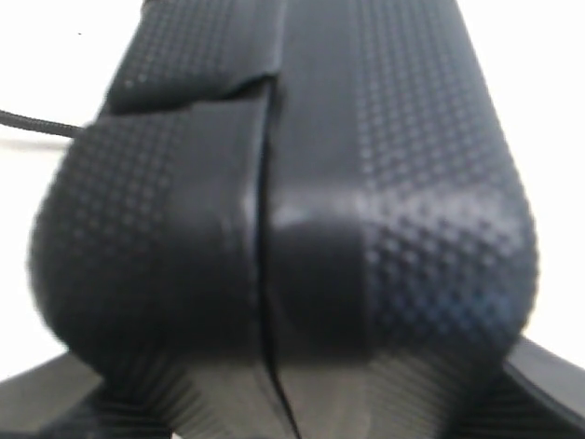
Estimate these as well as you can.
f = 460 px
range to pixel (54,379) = 69 mm.
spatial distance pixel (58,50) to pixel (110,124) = 312 mm.
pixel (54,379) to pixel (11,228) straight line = 200 mm.
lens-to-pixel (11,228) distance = 236 mm.
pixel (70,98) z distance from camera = 296 mm.
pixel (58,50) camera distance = 316 mm.
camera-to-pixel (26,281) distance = 225 mm.
